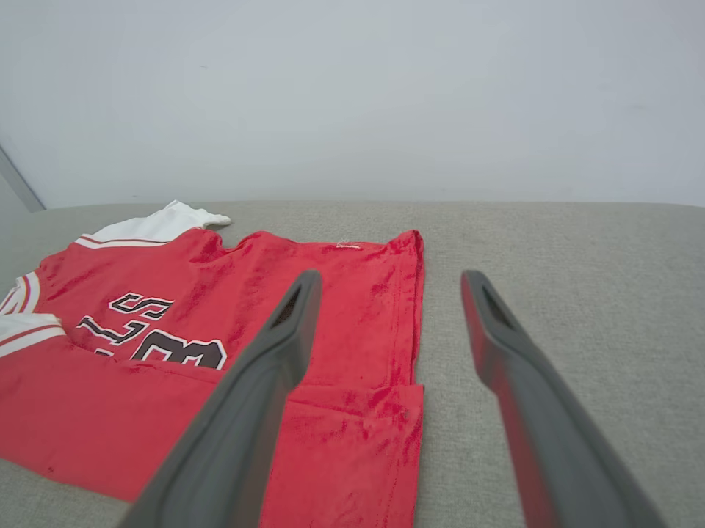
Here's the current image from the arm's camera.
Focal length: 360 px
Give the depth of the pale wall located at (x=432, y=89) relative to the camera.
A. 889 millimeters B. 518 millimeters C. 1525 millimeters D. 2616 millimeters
B
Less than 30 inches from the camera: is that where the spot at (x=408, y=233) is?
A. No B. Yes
B
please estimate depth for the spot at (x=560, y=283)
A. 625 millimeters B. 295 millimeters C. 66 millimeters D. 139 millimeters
B
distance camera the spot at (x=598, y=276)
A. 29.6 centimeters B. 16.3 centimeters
A
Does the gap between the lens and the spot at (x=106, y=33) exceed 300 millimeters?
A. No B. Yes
B
